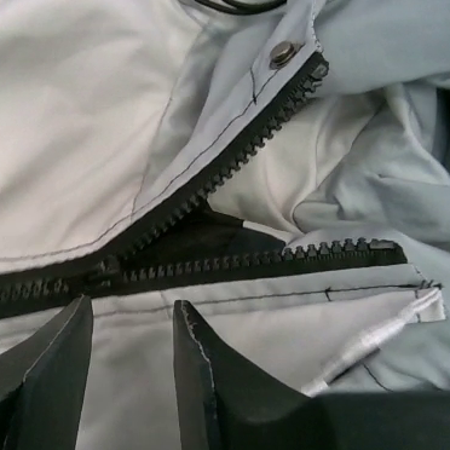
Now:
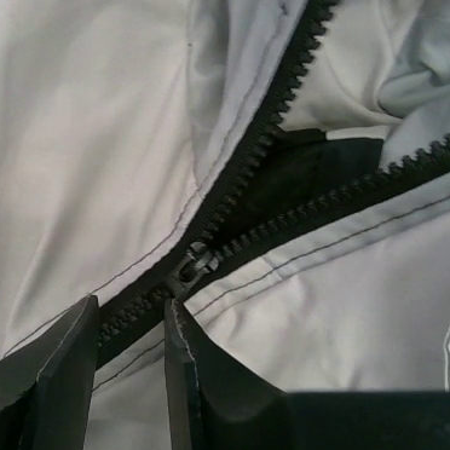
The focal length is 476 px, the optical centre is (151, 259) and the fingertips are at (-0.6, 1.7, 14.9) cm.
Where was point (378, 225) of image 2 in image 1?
[261, 297]
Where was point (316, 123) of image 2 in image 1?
[237, 213]
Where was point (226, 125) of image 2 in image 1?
[176, 171]
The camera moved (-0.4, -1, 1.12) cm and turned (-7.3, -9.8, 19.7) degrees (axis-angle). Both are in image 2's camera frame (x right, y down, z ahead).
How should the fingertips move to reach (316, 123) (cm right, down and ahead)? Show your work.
In image 1: (237, 213)
Lens distortion: small, but the shift is too small to rely on once the turn is undone
Estimated depth ≈ 17.2 cm
Right of the camera = (x - centre x) × depth / focal length = (316 - 151) × 17.2 / 476 = 6.0 cm
Down from the camera = (y - centre y) × depth / focal length = (123 - 259) × 17.2 / 476 = -4.9 cm
From the fingertips = (right, down, depth) - fingertips = (6.0, -4.9, 17.2) - (-0.6, 1.7, 14.9) = (6.6, -6.6, 2.3) cm
Would the fingertips close on that exact spot? no
